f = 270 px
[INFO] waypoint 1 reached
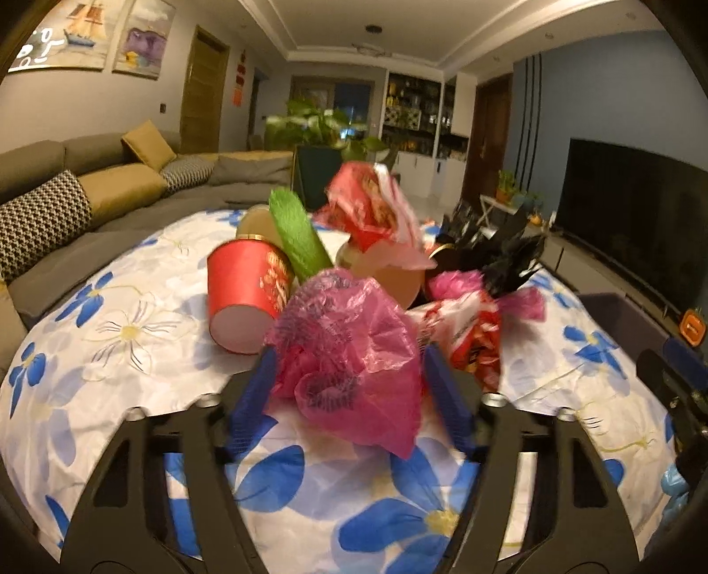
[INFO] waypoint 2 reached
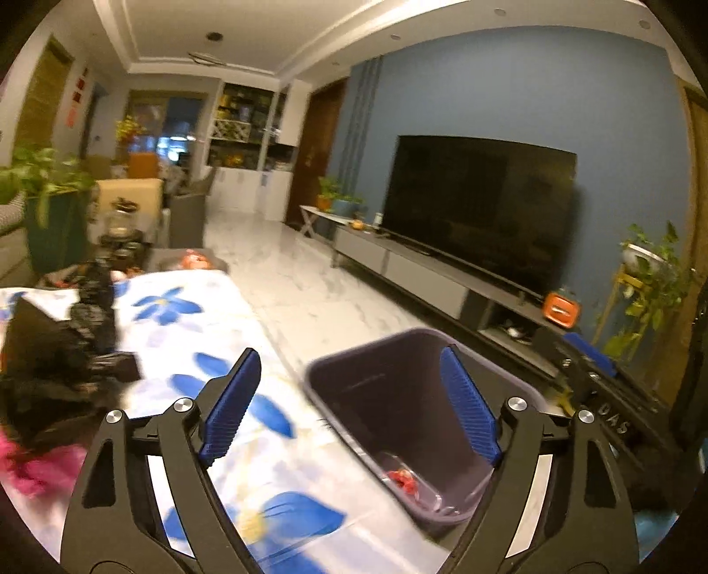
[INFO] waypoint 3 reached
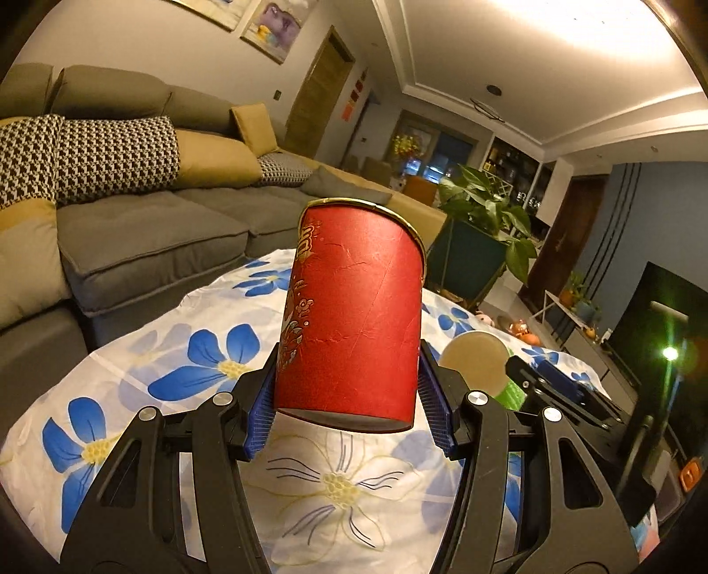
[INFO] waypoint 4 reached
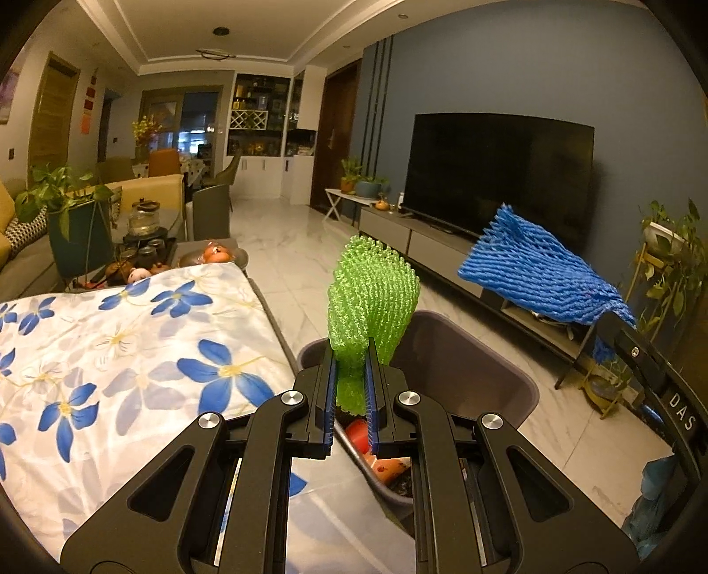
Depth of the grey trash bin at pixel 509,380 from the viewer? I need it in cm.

28.7 cm

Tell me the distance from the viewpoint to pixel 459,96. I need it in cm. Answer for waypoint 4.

158.4 cm

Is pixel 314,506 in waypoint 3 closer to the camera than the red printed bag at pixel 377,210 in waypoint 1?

yes

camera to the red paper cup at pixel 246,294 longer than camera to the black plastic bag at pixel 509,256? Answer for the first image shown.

no

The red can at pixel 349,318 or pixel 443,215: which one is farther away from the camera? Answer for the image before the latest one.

pixel 443,215

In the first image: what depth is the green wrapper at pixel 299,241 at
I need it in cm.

22.9 cm

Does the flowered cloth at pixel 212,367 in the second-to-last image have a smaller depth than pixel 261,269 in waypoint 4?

yes

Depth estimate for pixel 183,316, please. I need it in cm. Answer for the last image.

27.9 cm

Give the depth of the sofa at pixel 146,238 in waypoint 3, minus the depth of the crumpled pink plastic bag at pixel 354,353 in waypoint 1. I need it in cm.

38.6 cm

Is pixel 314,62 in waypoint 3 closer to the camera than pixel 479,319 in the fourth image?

no

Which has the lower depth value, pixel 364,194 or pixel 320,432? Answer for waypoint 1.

pixel 320,432

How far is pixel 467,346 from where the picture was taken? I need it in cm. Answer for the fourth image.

34.9 cm

